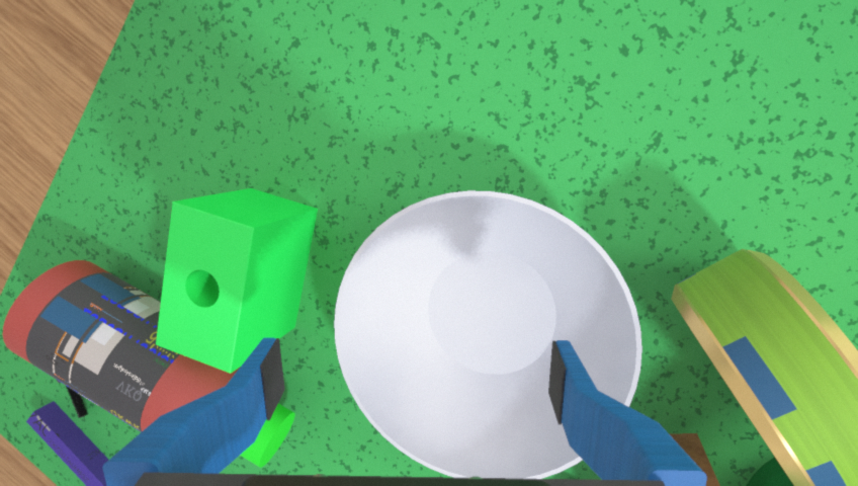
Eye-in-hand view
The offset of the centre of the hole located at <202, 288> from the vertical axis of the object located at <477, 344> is 0.119 meters.
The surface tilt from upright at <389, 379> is 38°.
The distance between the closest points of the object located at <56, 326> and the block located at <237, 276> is 0.007 meters.
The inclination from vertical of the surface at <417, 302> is 53°.
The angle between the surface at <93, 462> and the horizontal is 90°.
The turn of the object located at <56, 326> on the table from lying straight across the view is 25°.
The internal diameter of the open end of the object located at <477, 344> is 0.124 meters.
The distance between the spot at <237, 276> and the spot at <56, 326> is 0.111 meters.
